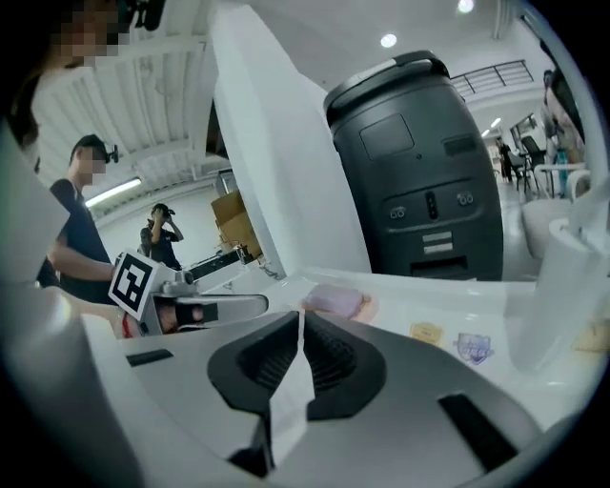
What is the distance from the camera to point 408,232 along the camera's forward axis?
43.2 centimetres

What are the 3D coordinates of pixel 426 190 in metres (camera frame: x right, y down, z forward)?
(0.383, -0.167, 0.355)

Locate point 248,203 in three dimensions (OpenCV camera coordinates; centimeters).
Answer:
(-52.1, -37.0, 126.3)

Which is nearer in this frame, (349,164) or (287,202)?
(287,202)

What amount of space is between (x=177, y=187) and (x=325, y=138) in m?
3.605

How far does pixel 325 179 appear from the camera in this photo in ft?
1.326

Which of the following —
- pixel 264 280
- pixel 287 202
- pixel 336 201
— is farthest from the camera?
pixel 264 280

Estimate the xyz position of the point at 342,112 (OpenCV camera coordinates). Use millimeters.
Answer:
(143, -486, 417)

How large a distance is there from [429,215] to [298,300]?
47.2cm

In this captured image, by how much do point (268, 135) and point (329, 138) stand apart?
0.239 m

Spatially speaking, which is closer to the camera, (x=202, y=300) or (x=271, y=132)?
(x=202, y=300)

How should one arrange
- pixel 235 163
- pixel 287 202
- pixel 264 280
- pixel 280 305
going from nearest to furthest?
pixel 280 305, pixel 287 202, pixel 264 280, pixel 235 163

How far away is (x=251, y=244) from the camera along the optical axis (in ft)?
4.488

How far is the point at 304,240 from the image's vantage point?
0.366 metres

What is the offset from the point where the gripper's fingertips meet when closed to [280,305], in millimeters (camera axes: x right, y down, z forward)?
(-43, 78, 179)

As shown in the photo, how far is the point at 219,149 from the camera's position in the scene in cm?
213.8

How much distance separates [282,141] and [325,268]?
352 mm

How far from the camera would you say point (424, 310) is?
0.140m

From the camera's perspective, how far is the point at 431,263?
0.404m

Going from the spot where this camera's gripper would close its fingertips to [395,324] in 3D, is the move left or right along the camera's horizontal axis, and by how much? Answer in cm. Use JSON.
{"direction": "right", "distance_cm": 12.0}

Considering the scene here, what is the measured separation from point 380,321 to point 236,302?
0.175 m

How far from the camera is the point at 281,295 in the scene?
1.066ft

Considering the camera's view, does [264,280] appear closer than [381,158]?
No

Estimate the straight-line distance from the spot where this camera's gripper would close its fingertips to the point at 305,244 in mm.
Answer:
269

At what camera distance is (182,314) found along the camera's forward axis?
0.330 ft

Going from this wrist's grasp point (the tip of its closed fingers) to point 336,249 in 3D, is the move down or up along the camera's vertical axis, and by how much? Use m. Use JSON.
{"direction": "up", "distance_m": 0.036}

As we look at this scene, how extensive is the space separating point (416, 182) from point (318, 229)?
13.95 inches
